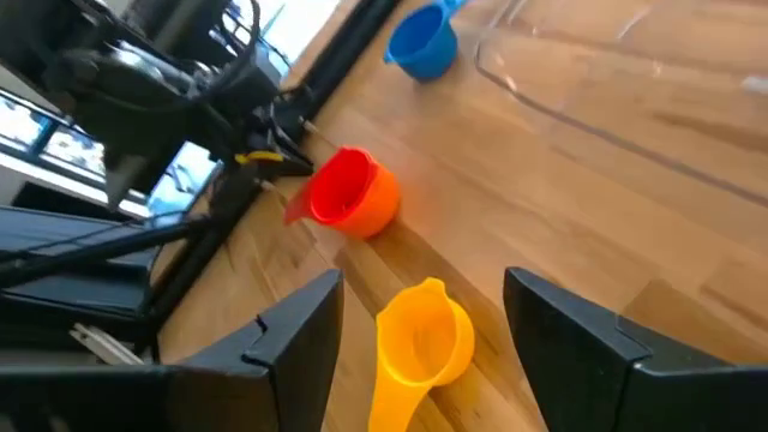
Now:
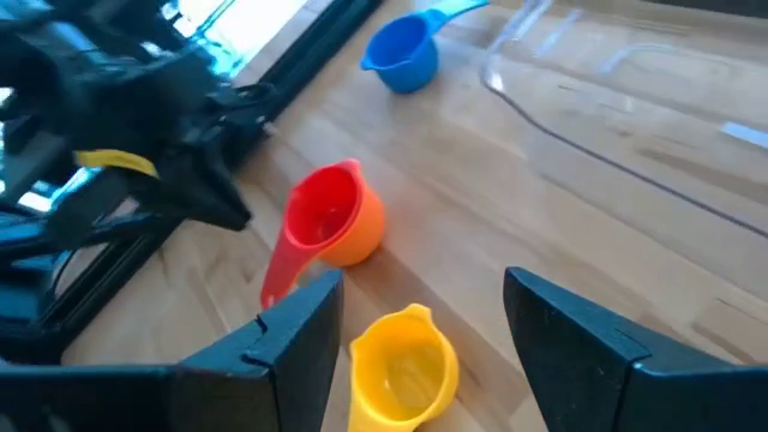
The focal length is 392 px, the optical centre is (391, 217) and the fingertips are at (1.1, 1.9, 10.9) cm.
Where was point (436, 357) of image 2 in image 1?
[450, 325]
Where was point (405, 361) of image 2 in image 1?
[423, 328]
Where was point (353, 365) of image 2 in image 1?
[378, 335]
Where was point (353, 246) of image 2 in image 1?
[368, 219]
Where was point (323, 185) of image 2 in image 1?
[341, 167]
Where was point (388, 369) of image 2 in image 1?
[409, 336]
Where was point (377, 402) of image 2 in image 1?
[399, 366]
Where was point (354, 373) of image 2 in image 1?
[379, 342]
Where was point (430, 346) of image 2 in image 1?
[445, 315]
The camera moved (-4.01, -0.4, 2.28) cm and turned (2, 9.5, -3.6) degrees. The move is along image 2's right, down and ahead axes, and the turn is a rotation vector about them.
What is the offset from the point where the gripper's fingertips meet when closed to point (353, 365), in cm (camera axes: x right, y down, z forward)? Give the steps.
Match in image 1: (378, 335)
Lens distortion: small
Without the rotation = (378, 335) rotated by (-2, -9.5, 3.6) degrees = (303, 350)
Parallax in x = 303 - 353 = -50 px
Pixels from centre = 303 - 391 = -88 px
Depth = (focal length * move right - pixels from centre * move ahead) / parallax = (392 * (-4.01) - (-88) * 2.28) / (-50) = (-1571.92 - (-200.64)) / (-50) = -1371.28 / (-50) = 27.4 cm
Right of the camera = (x - centre x) * depth / focal length = (353 - 391) * 27.4 / 392 = -2.7 cm
Down from the camera = (y - centre y) * depth / focal length = (365 - 217) * 27.4 / 392 = 10.3 cm
Offset = (right, down, depth) - fingertips = (-2.7, 10.3, 27.4) - (1.1, 1.9, 10.9) = (-3.8, 8.4, 16.5) cm
Between the fingers? no
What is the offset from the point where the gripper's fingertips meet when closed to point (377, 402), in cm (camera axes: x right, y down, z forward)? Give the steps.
Match in image 1: (399, 366)
Lens distortion: small
Without the rotation = (399, 366) rotated by (-2, -9.5, 3.6) degrees = (323, 382)
Parallax in x = 323 - 377 = -54 px
Pixels from centre = 323 - 391 = -68 px
Depth = (focal length * move right - pixels from centre * move ahead) / parallax = (392 * (-4.01) - (-68) * 2.28) / (-54) = (-1571.92 - (-155.04)) / (-54) = -1416.88 / (-54) = 26.2 cm
Right of the camera = (x - centre x) * depth / focal length = (377 - 391) * 26.2 / 392 = -0.9 cm
Down from the camera = (y - centre y) * depth / focal length = (402 - 217) * 26.2 / 392 = 12.4 cm
Offset = (right, down, depth) - fingertips = (-0.9, 12.4, 26.2) - (1.1, 1.9, 10.9) = (-2.0, 10.5, 15.3) cm
Between the fingers? no
